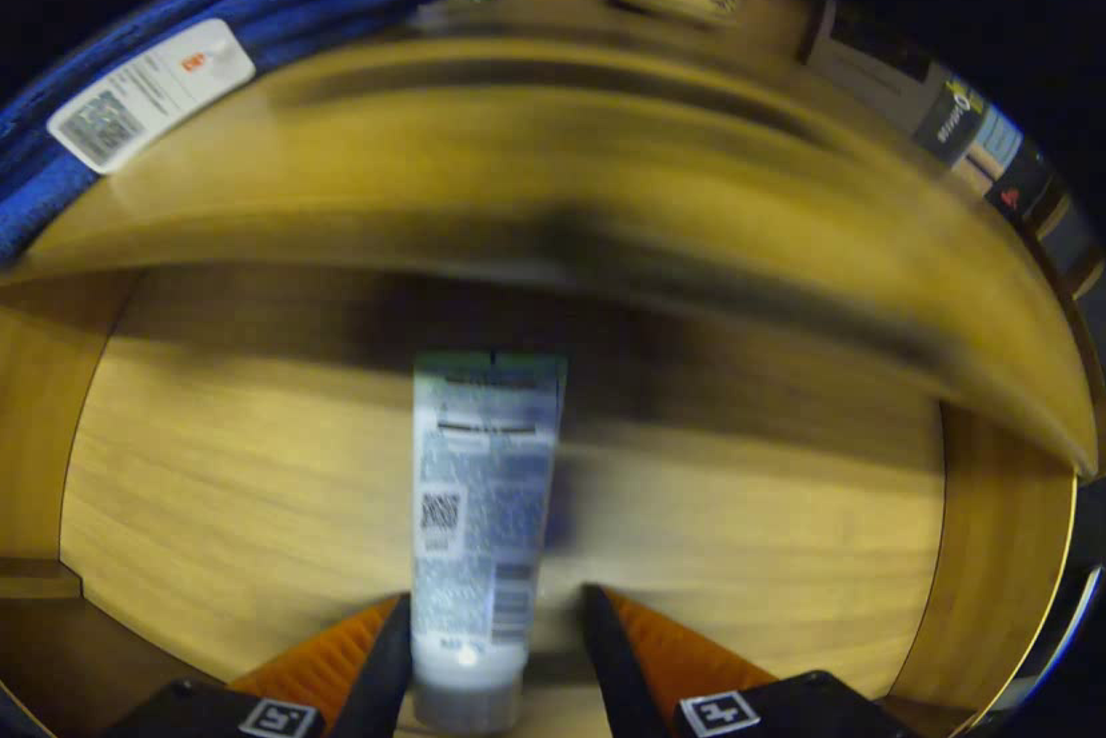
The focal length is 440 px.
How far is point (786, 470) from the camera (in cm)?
14.1
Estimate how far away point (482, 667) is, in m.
0.12
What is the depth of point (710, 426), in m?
0.14
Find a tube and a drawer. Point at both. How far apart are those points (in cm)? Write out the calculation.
Tube: at (480, 525), depth: about 11.9 cm
Drawer: at (198, 498), depth: about 14.9 cm
Offset across the image: about 12.1 cm
Depth offset = 14.9 - 11.9 = 3.0 cm
Distance = sqrt(offset across the image^2 + depth offset^2) = sqrt(12.1^2 + 3.0^2) = 12.5 cm
